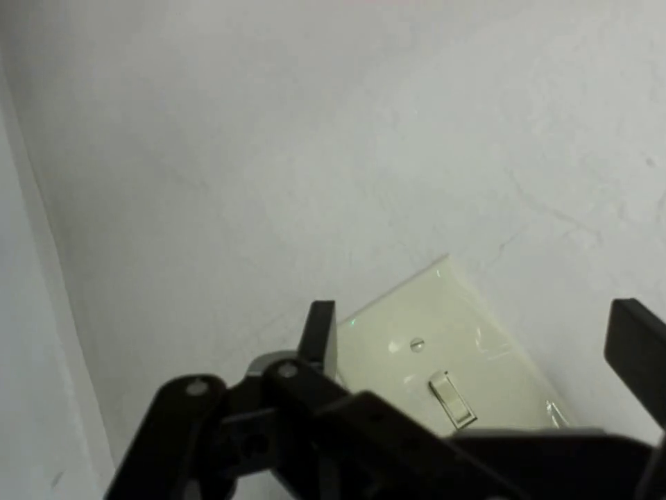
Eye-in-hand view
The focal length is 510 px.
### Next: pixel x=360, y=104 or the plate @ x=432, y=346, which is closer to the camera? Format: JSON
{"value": "plate @ x=432, y=346"}

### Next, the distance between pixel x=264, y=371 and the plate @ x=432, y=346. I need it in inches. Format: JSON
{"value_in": 5.3}

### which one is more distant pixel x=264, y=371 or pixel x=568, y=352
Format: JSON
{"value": "pixel x=568, y=352"}

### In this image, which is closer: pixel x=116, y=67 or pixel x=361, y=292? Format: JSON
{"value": "pixel x=361, y=292"}

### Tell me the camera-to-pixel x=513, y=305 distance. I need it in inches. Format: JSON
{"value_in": 9.2}

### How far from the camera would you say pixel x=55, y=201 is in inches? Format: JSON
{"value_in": 14.0}

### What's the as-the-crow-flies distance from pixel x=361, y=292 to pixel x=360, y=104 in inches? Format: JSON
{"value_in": 4.7}

